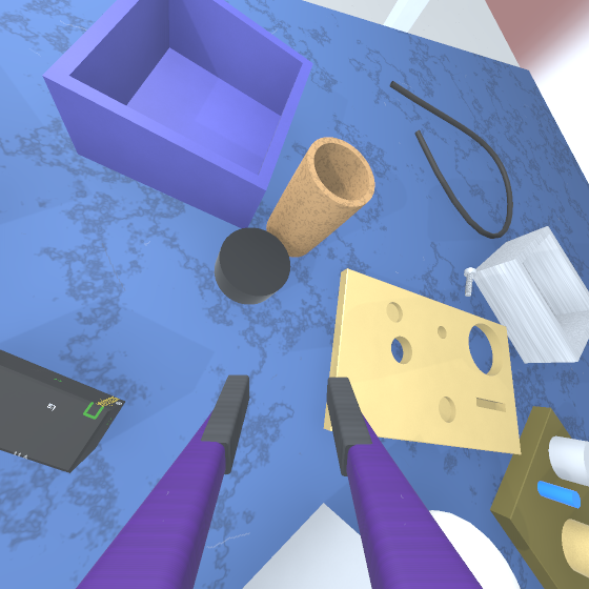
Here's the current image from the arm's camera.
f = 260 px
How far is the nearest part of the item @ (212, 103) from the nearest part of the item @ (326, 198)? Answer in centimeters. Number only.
1.0
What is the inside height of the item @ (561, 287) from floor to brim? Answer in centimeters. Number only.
3.1
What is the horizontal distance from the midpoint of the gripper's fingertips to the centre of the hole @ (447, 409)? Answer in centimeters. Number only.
13.5
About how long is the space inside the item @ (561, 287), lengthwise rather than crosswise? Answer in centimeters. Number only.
8.4
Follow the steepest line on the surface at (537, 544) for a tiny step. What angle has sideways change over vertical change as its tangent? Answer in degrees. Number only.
90
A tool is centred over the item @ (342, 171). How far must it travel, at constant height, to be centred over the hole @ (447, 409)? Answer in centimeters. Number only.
16.4
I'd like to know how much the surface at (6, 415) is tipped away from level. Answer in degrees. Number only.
0
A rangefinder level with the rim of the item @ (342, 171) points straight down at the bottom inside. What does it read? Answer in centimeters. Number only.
5.7
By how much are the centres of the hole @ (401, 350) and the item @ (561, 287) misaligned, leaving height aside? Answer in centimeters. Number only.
17.7
